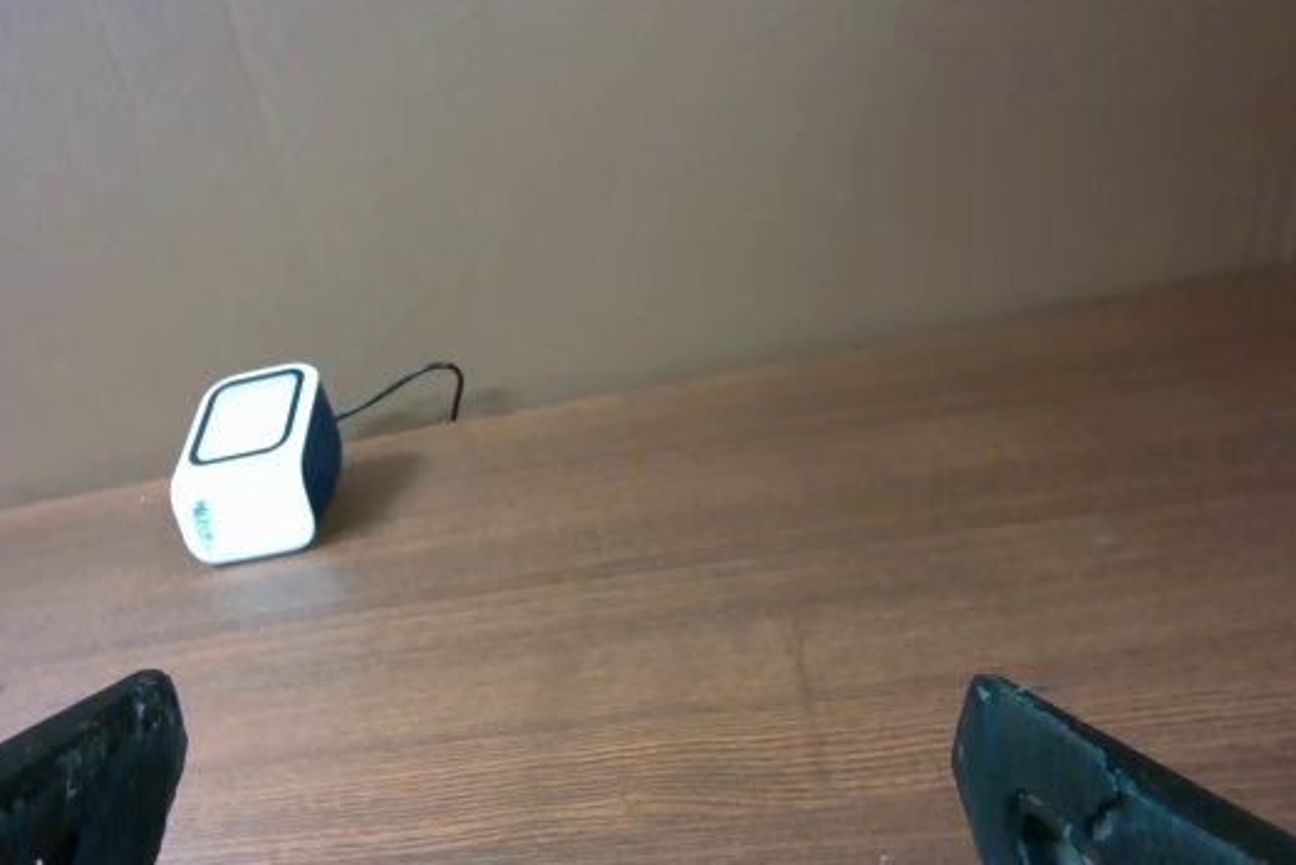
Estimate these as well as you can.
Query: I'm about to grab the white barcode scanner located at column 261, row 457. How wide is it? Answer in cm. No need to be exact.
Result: 11 cm
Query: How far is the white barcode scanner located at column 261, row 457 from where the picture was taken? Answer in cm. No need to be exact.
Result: 51 cm
